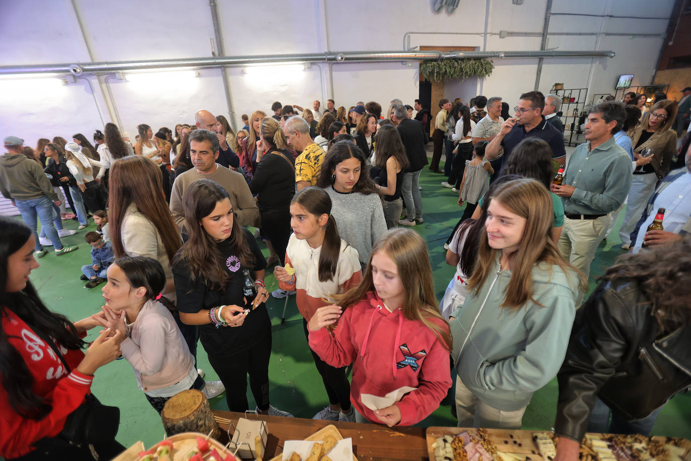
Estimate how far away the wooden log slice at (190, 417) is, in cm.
108.0
